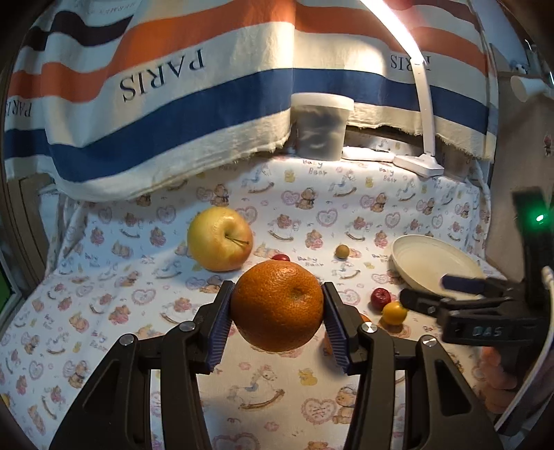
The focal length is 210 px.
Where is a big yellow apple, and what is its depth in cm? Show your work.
Location: (220, 239)
Edges: (220, 206), (220, 271)
Size in the image = 271 − 206 = 65 px
Physical size ≈ 8.5 cm
Depth = focal length × physical size / size in the image = 210 × 8.5 / 65 = 27.5 cm
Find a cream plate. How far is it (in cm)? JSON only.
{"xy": [422, 260], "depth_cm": 31.5}
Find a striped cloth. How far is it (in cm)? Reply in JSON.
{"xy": [127, 97], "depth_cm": 18.8}
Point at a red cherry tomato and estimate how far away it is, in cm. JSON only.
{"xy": [380, 296], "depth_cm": 22.6}
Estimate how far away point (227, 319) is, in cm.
9.5
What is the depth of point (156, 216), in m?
0.314
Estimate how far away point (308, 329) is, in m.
0.091
